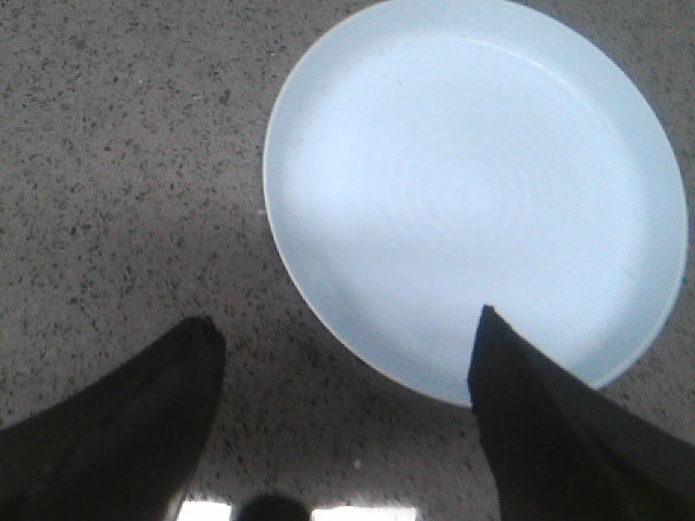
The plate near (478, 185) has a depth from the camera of 10.0 inches.
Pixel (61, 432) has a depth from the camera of 2.8 inches.
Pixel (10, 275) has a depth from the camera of 8.5 inches.
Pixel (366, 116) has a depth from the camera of 10.1 inches.
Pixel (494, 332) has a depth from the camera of 4.2 inches.
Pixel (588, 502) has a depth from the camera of 2.8 inches.
